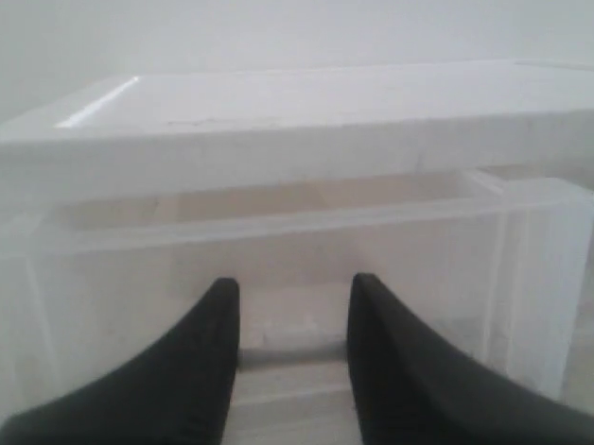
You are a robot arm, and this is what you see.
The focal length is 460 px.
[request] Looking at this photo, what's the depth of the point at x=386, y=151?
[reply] Looking through the camera, the point at x=386, y=151 is about 0.15 m away.
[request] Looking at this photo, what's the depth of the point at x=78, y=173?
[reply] Looking through the camera, the point at x=78, y=173 is about 0.13 m away.
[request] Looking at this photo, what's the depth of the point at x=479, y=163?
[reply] Looking through the camera, the point at x=479, y=163 is about 0.16 m away.
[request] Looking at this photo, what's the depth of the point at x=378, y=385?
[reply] Looking through the camera, the point at x=378, y=385 is about 0.08 m away.
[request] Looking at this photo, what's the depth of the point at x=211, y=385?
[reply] Looking through the camera, the point at x=211, y=385 is about 0.08 m away.
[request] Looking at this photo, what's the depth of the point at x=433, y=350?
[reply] Looking through the camera, the point at x=433, y=350 is about 0.08 m away.
